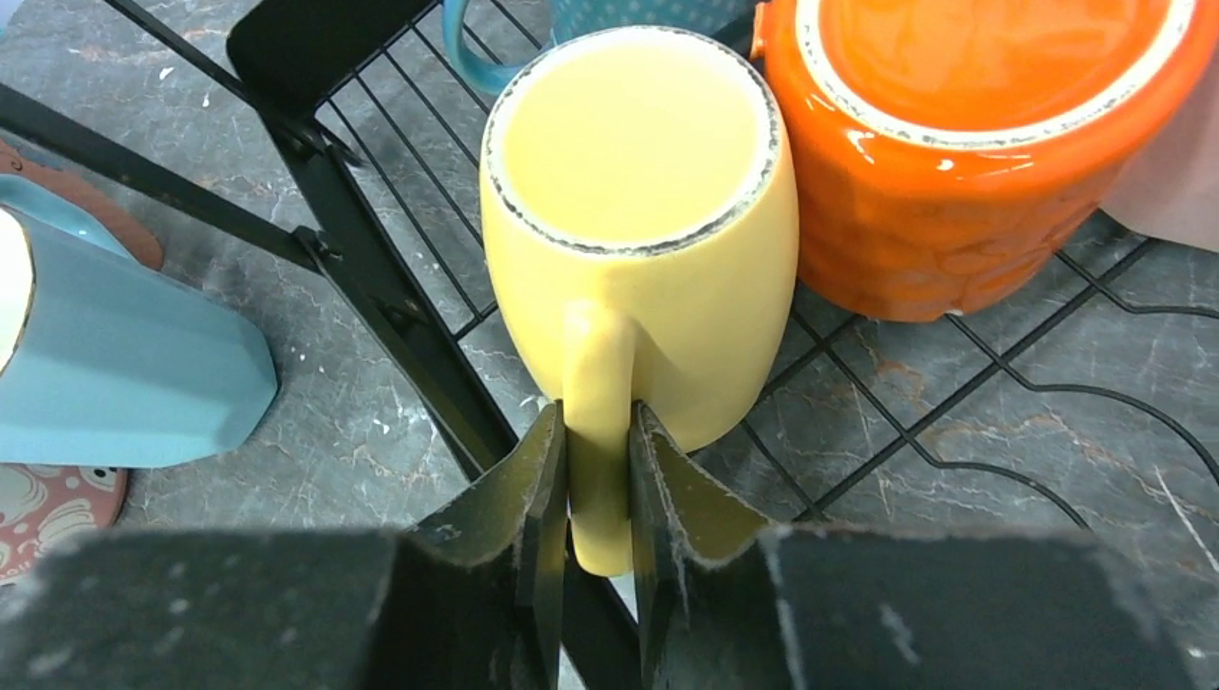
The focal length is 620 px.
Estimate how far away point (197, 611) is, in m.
0.032
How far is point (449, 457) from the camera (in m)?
0.254
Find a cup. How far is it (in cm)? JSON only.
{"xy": [489, 78], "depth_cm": 23.2}
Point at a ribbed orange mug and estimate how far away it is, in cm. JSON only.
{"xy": [971, 108], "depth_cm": 11.7}
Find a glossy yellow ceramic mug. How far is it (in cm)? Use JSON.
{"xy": [637, 178], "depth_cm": 12.0}
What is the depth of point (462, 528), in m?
0.076
